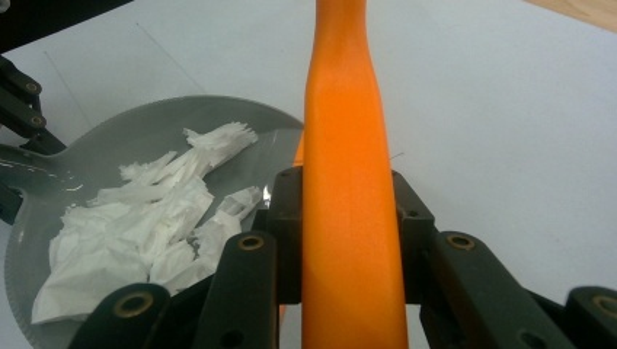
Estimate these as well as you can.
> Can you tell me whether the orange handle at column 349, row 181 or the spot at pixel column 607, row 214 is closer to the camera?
The orange handle at column 349, row 181.
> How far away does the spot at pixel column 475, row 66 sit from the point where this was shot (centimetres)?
~26.6 cm.
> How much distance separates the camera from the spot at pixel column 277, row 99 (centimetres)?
~26.3 cm.
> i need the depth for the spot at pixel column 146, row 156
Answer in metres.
~0.224 m.
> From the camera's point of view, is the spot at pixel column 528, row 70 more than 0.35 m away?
No.
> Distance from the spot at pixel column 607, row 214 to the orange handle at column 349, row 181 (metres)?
~0.200 m.
